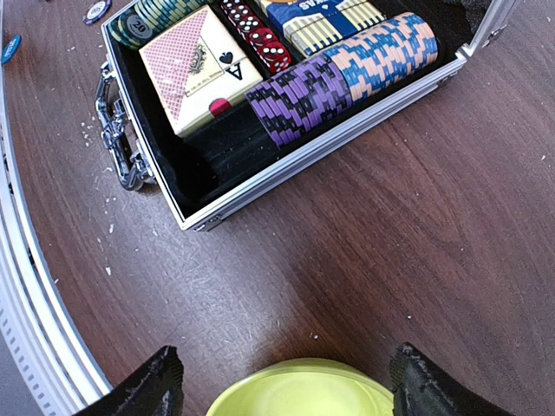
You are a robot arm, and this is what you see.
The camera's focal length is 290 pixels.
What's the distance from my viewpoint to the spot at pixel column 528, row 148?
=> I'd estimate 16.4cm.
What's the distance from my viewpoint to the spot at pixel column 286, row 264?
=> I'd estimate 17.9cm.
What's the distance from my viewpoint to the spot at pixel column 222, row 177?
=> I'd estimate 18.4cm.
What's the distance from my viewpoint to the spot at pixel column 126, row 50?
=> I'd estimate 18.8cm.
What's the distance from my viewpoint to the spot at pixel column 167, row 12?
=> I'd estimate 18.0cm.
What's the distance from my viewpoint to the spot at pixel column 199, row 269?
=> I'd estimate 18.7cm.
